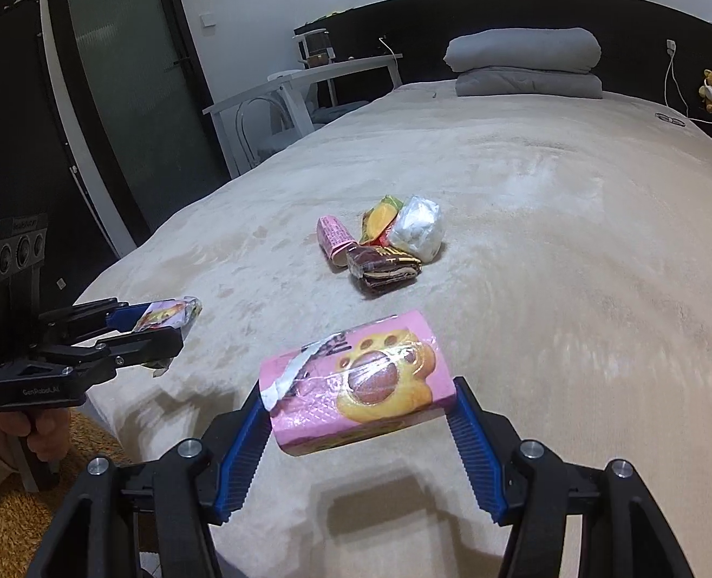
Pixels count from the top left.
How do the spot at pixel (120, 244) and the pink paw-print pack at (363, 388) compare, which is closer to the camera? The pink paw-print pack at (363, 388).
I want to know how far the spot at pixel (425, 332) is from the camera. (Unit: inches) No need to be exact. 4 in.
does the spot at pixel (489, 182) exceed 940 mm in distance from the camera No.
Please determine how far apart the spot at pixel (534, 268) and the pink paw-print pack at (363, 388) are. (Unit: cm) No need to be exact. 23 cm.
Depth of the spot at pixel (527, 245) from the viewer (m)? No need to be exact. 0.28 m.
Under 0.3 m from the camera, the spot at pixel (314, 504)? Yes.
